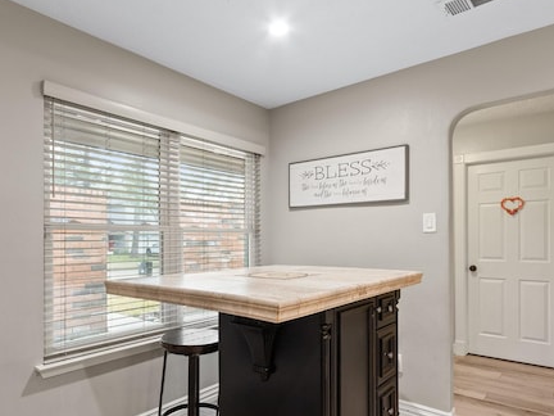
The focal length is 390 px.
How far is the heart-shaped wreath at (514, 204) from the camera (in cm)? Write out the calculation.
Opposite edges: (499, 204), (525, 204)
Actual span ≈ 24.6 cm
Span in pixels = 525 − 499 = 26 px
Depth = focal length × actual span / span in pixels = 390 × 24.6 / 26 = 369.0 cm
